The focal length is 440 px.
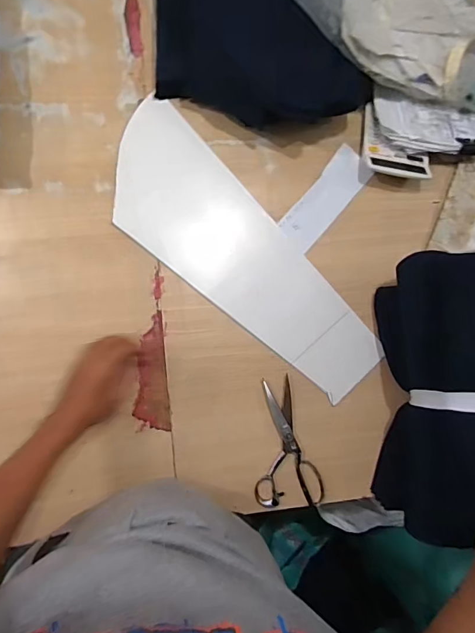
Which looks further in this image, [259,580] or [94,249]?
[94,249]

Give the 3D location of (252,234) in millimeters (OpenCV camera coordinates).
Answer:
(24, -136, 723)

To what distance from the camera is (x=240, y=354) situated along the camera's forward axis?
28.00 inches

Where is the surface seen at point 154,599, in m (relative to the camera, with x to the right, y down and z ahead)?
(-0.066, 0.224, 0.345)

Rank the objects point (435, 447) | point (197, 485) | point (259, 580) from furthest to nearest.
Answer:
point (197, 485), point (435, 447), point (259, 580)

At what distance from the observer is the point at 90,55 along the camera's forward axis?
0.705 meters

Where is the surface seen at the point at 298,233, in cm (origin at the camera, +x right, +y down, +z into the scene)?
(10.2, -14.0, 74.1)

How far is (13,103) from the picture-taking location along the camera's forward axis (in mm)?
687

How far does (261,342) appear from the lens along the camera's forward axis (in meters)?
0.715

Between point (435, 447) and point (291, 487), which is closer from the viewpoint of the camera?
point (435, 447)

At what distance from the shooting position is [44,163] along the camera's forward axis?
690 millimetres

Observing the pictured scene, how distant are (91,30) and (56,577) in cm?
77.7

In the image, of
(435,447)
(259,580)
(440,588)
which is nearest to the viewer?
(259,580)

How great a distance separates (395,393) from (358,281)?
0.653 ft

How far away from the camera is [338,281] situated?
74.0 centimetres

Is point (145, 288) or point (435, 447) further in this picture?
point (145, 288)

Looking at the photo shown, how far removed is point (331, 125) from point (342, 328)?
356 mm

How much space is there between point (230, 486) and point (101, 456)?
20.9 centimetres

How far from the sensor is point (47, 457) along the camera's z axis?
0.503m

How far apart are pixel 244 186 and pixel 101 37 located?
33.8 centimetres

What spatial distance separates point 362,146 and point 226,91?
251 mm

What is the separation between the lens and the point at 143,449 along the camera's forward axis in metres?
0.687

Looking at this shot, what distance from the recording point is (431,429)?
2.025 ft
